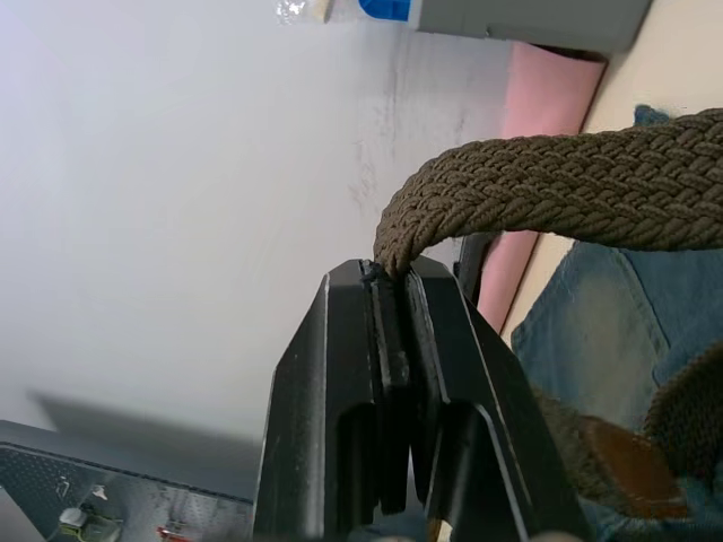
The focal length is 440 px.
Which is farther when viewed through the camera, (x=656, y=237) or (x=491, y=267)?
(x=491, y=267)

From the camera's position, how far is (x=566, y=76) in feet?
1.30

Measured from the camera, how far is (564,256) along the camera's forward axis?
1.403 feet

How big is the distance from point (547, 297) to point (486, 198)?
39.5 centimetres

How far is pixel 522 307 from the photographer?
52.7cm

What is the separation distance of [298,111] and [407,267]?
1.968 ft

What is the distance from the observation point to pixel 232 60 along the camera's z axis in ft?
1.97

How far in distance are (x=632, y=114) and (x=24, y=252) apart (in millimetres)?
1034

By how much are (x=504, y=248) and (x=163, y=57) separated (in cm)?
53.1

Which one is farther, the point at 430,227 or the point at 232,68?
the point at 232,68

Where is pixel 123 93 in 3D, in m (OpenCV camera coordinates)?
(-0.354, -0.250, 0.655)

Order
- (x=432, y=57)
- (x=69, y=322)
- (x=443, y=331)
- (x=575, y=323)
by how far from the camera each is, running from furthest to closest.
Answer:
(x=69, y=322), (x=432, y=57), (x=575, y=323), (x=443, y=331)

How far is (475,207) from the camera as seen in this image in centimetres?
7.7

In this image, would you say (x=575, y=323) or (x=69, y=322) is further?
(x=69, y=322)

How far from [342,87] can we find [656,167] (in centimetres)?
57.3

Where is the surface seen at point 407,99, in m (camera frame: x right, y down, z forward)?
(0.062, -0.215, 0.588)

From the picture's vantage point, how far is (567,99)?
16.00 inches

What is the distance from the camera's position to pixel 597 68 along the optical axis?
38.7cm

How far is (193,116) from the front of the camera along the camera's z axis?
66.2 centimetres

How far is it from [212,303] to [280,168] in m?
0.33

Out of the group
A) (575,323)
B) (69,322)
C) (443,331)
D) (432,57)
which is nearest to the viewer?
(443,331)

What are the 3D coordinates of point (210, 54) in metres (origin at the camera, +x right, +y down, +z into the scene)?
(-0.205, -0.282, 0.601)

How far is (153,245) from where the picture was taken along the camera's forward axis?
81.9 cm
